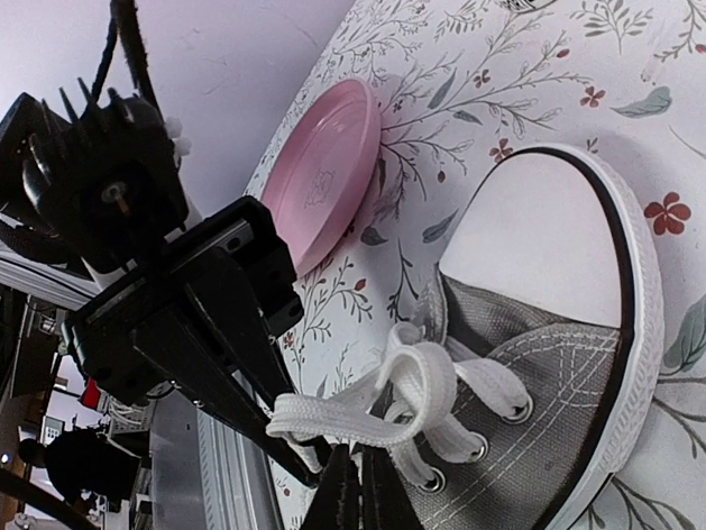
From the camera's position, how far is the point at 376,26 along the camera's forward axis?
0.39 m

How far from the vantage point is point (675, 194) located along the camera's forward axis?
0.10m

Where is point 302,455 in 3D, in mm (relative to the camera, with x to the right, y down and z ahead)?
(-16, 58, 107)

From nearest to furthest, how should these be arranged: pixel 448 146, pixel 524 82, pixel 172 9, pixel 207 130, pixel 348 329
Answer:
pixel 524 82 → pixel 448 146 → pixel 348 329 → pixel 172 9 → pixel 207 130

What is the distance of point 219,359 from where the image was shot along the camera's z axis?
120 millimetres

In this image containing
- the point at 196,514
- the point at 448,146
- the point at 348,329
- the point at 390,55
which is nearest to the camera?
the point at 448,146

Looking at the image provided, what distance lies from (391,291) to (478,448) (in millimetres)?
131

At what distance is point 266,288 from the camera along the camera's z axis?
0.17m

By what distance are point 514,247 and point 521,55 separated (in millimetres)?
147

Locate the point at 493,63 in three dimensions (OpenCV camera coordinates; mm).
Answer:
(85, -122, 200)

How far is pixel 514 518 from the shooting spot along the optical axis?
82mm

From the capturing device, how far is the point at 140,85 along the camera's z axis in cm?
9.2

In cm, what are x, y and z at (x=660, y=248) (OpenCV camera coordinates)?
(10.3, -0.5, 10.0)

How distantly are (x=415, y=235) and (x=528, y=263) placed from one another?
118mm

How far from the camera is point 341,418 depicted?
3.61 inches

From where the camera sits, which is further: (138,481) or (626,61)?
(138,481)

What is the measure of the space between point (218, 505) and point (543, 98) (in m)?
0.43

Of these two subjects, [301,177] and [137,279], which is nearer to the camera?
[137,279]

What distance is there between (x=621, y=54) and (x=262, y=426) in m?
0.21

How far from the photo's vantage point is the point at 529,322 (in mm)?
93

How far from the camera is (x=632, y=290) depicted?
8.0 cm

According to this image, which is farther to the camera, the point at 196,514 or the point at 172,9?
the point at 172,9

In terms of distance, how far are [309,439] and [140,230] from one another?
7.9 centimetres
